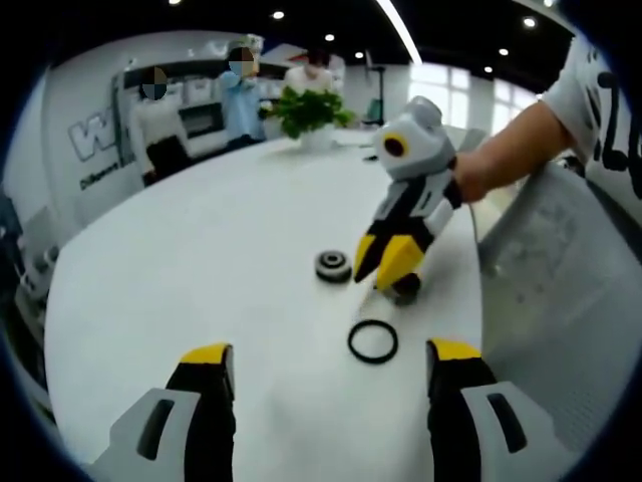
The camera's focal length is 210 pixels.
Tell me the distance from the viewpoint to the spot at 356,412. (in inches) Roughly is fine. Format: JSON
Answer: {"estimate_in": 5}
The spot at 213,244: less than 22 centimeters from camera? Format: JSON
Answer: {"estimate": false}
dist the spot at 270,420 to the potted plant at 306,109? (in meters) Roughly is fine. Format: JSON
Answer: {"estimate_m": 0.90}
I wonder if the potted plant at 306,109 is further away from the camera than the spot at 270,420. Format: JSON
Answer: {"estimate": true}
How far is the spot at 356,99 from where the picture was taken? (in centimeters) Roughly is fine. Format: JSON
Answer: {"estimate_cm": 401}
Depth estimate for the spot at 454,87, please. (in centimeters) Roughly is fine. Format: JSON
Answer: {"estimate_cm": 290}
